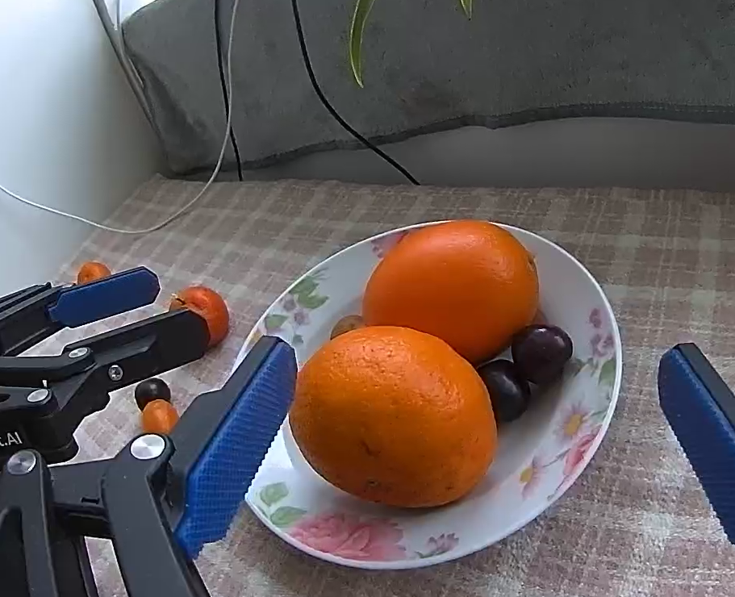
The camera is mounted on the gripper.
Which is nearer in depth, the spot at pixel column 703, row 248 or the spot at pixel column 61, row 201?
The spot at pixel column 703, row 248
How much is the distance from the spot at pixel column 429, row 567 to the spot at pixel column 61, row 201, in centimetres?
~53.8 centimetres
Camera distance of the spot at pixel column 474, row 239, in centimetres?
~19.2 centimetres
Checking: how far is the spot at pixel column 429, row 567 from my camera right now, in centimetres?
~17.6 centimetres
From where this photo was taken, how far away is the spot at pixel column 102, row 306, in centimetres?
~21.9 centimetres
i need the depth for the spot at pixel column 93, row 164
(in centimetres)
~52.2 centimetres
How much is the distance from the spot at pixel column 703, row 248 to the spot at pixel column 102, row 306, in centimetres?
~30.8 centimetres
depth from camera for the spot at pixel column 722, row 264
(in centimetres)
~20.7 centimetres
